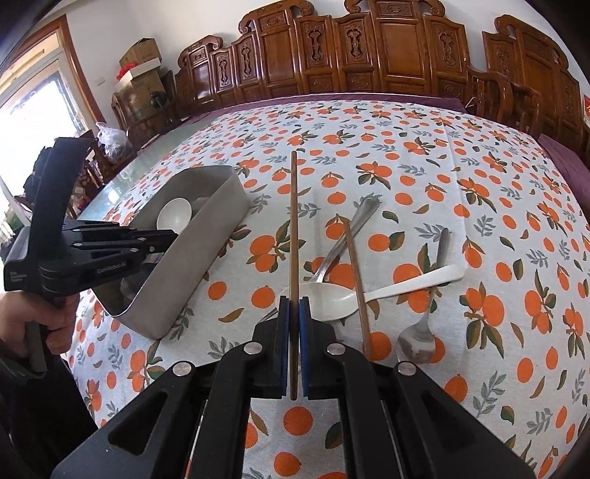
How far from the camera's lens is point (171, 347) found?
0.17 metres

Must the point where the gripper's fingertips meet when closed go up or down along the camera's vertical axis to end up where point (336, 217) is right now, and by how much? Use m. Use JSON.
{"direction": "up", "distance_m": 0.069}

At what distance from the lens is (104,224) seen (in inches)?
6.69

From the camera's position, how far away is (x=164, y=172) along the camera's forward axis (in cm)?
46.7

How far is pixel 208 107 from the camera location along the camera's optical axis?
1.45m

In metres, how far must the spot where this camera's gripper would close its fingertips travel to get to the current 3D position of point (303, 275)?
0.07

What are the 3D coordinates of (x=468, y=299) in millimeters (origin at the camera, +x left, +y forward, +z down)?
(-142, 140, 41)

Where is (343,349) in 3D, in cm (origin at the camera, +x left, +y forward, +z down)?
(-1.9, 7.9, 3.8)

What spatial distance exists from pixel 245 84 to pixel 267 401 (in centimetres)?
164.1

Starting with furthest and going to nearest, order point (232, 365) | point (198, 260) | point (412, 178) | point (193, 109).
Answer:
1. point (193, 109)
2. point (412, 178)
3. point (198, 260)
4. point (232, 365)

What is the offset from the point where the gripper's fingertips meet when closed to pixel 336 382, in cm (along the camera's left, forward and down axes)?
(-1.4, -6.0, 1.1)

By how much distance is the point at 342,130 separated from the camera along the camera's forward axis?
372mm

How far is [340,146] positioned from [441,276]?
0.849ft

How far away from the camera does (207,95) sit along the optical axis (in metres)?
1.38

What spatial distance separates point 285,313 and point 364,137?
340 millimetres

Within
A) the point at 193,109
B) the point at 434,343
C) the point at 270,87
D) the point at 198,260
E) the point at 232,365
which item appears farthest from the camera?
the point at 193,109

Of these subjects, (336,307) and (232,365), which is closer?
(232,365)

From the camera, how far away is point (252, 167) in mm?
345

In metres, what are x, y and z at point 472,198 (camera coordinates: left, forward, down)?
(-0.212, 0.203, -0.060)

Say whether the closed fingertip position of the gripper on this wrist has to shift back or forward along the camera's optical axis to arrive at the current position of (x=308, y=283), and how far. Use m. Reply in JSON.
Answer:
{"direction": "forward", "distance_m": 0.056}

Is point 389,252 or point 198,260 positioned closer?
point 389,252

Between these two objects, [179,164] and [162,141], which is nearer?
[179,164]

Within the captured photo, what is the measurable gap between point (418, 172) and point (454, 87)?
1.01m

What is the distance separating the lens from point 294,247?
15.0 centimetres

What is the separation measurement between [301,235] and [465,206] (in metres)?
0.19

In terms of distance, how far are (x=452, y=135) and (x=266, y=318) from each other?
17.00 inches

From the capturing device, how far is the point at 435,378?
0.373 ft
